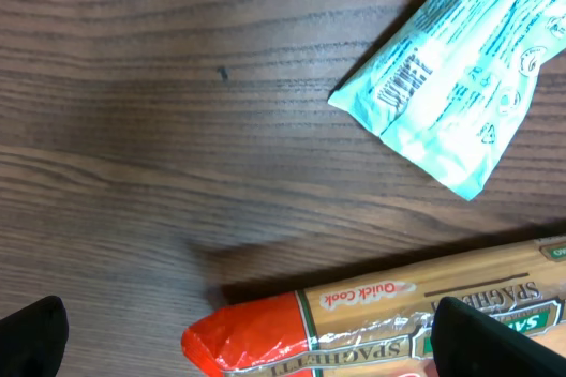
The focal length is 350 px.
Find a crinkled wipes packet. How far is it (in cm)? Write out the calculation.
Pixel: (438, 94)
Edge pixels: (409, 19), (530, 103)
Span in the image = sqrt((530 - 409)^2 + (103 - 19)^2) = 147 px
Actual span: about 6.8 cm
Depth = focal length * actual span / span in the image = 350 * 6.8 / 147 = 16.2 cm
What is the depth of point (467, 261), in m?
0.193
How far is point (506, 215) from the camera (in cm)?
20.6
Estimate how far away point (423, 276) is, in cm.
19.1
